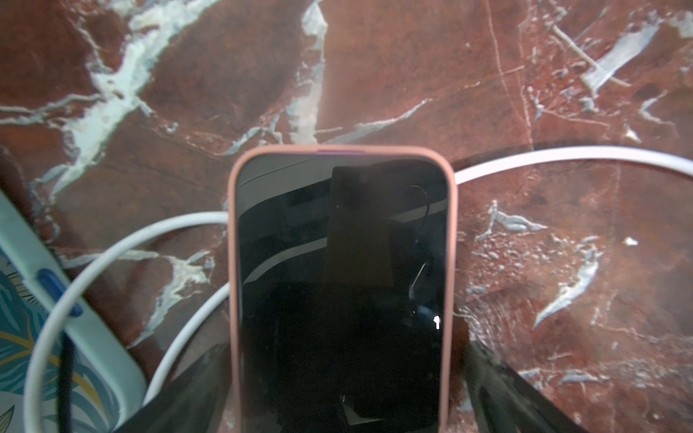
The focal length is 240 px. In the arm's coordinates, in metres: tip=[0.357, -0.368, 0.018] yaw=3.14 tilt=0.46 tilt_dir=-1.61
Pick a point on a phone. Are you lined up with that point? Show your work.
Phone: at (304, 334)
Spot straight below the gripper: (346, 351)
Gap right in the picture ≈ -0.015 m
Gap up in the picture ≈ 0.011 m
Picture right, in the arm's axes = (cos(yaw), sin(yaw)) = (cos(3.14), sin(3.14)) = (-1.000, 0.002)
Picture up, in the arm's axes = (-sin(yaw), cos(yaw)) = (-0.002, -1.000)
Move = gap right × picture right + gap up × picture up = -0.015 × (-1.000, 0.002) + 0.011 × (-0.002, -1.000) = (0.015, -0.011) m
New position = tip + move = (0.357, -0.368) + (0.015, -0.011) = (0.372, -0.379) m
Distance to move = √(0.015² + (-0.011)²) = 0.019 m
Lined up (within 0.02 m)? 0.019 < 0.02, so yes
